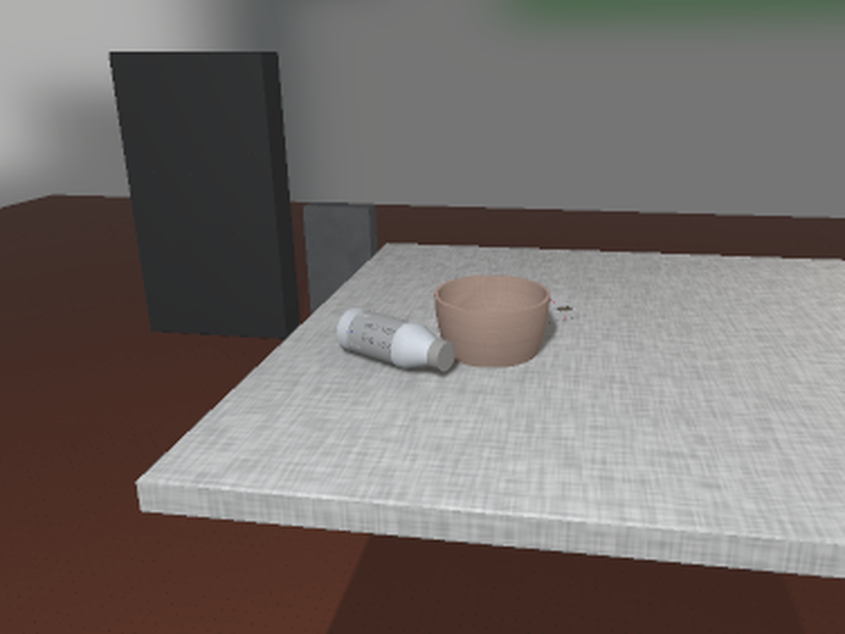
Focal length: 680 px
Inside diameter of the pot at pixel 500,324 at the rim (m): 0.117 m
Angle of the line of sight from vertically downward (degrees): 69°
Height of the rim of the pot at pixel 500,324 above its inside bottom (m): 0.062 m
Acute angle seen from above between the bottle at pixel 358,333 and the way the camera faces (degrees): 51°
